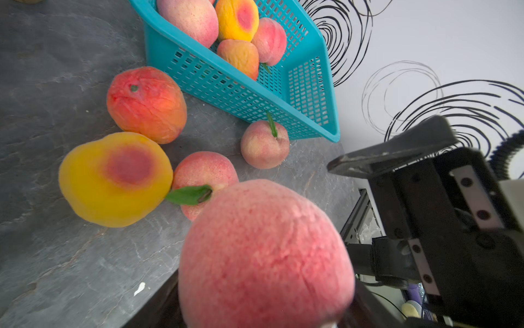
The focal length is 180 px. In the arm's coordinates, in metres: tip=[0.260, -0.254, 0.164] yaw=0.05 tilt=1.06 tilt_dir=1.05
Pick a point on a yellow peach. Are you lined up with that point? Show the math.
Yellow peach: pixel (113, 179)
Where the gripper would land if lowered vertically: (161, 253)
Error right in the image ~ -0.062 m
Error up in the image ~ 0.052 m
Image right, in the arm's axes = (cos(yaw), sin(yaw)) = (cos(0.05), sin(0.05)) = (0.999, 0.050)
Image up, in the arm's axes = (-sin(yaw), cos(yaw)) = (-0.050, 0.999)
Move = error right * image right + error up * image up = -0.062 * (0.999, 0.050) + 0.052 * (-0.050, 0.999) = (-0.065, 0.049) m
Goal = tip + move = (0.260, -0.254) + (-0.065, 0.049) = (0.195, -0.205) m
Length of the move = sqrt((-0.065)**2 + 0.049**2) = 0.081 m
Lined up (within 0.02 m)? 0.081 >= 0.02, so no
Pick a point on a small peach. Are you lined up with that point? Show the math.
Small peach: pixel (265, 145)
Where the gripper would land if lowered vertically: (161, 253)
Error right in the image ~ 0.098 m
Error up in the image ~ 0.132 m
Image right, in the arm's axes = (cos(yaw), sin(yaw)) = (cos(0.05), sin(0.05)) = (0.999, 0.050)
Image up, in the arm's axes = (-sin(yaw), cos(yaw)) = (-0.050, 0.999)
Move = error right * image right + error up * image up = 0.098 * (0.999, 0.050) + 0.132 * (-0.050, 0.999) = (0.091, 0.137) m
Goal = tip + move = (0.260, -0.254) + (0.091, 0.137) = (0.351, -0.117) m
Length of the move = sqrt(0.091**2 + 0.137**2) = 0.164 m
Lined up (within 0.02 m)? 0.164 >= 0.02, so no
